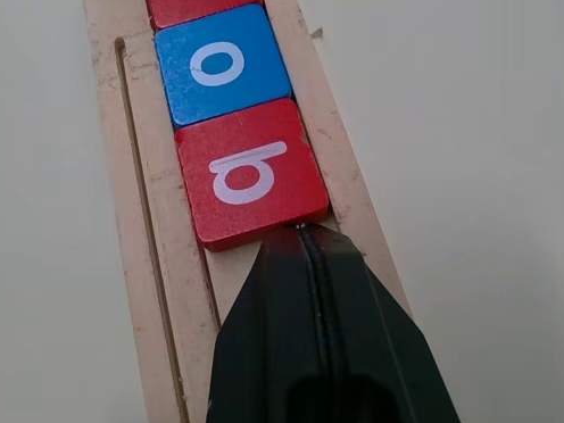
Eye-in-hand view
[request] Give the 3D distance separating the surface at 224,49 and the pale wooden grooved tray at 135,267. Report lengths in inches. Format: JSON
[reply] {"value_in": 2.5}
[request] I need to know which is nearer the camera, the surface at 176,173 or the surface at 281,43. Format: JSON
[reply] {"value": "surface at 176,173"}
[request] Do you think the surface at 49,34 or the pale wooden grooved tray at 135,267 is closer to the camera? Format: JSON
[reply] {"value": "pale wooden grooved tray at 135,267"}
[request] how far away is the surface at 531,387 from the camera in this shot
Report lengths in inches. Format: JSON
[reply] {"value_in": 4.3}
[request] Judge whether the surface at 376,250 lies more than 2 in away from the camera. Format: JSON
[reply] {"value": true}
